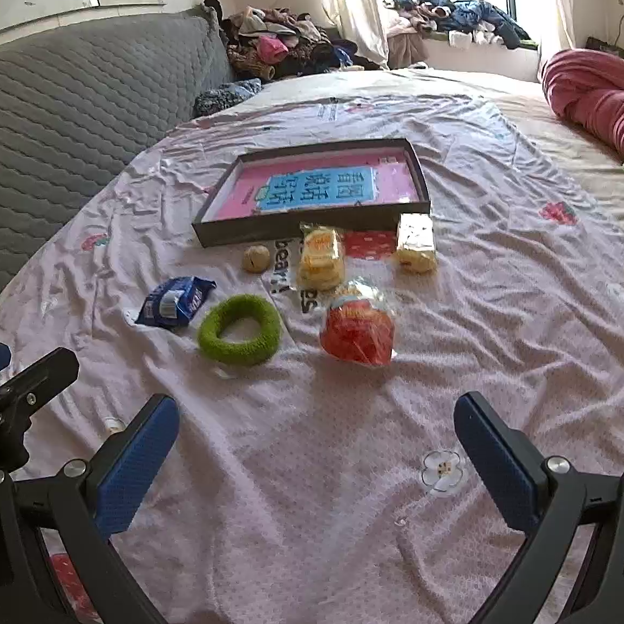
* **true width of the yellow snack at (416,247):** 4 centimeters
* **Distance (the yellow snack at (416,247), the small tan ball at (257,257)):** 17 centimeters
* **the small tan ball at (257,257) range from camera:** 36 centimeters
